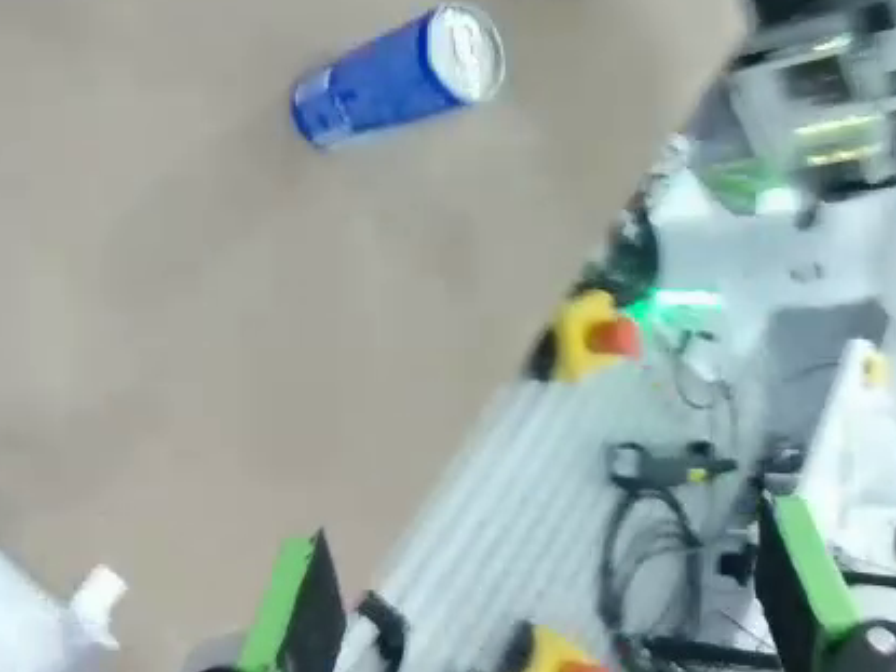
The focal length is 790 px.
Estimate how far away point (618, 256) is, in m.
0.872
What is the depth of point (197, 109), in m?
0.405
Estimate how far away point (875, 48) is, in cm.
239.8
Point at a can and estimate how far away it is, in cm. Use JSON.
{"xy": [439, 63], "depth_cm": 36.7}
